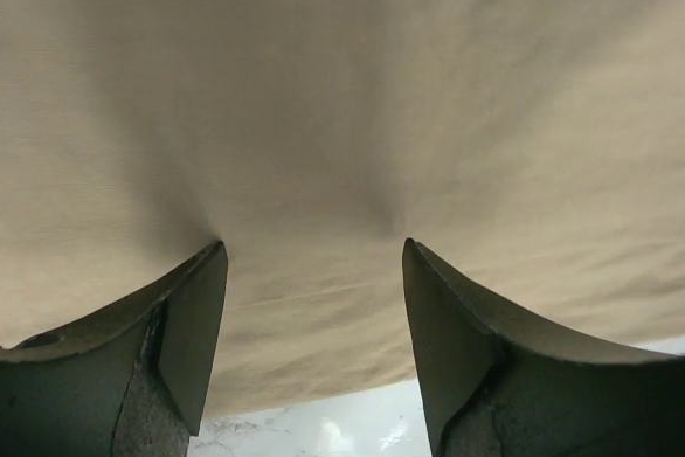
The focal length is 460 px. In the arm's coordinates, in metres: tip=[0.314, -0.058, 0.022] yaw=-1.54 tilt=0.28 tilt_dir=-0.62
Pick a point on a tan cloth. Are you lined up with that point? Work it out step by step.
Tan cloth: pixel (312, 92)
Spot straight below the gripper: (306, 228)
Offset right in the picture ≈ 0.003 m
Offset up in the picture ≈ 0.051 m
Picture right, in the arm's axes = (cos(yaw), sin(yaw)) = (cos(-1.54), sin(-1.54)) = (0.031, -1.000)
Picture up, in the arm's axes = (-sin(yaw), cos(yaw)) = (1.000, 0.031)
Move = offset right × picture right + offset up × picture up = 0.003 × (0.031, -1.000) + 0.051 × (1.000, 0.031) = (0.051, -0.001) m
New position = tip + move = (0.314, -0.058) + (0.051, -0.001) = (0.365, -0.059) m
Length of the move = √(0.051² + (-0.001)²) = 0.051 m
Lined up (within 0.02 m)? 0.051 ≥ 0.02, so no
